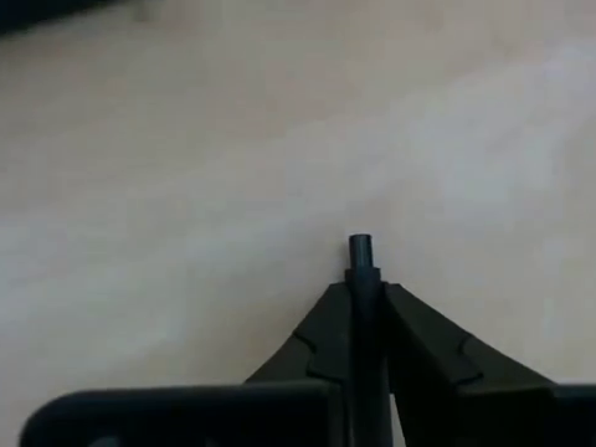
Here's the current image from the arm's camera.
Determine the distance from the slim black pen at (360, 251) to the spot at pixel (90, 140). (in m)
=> ~0.077 m.
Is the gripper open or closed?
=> The gripper is closed on the item between its jaws.
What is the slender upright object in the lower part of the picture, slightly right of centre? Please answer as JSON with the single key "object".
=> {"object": "slim black pen-like rod"}
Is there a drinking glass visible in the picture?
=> No, there is not.
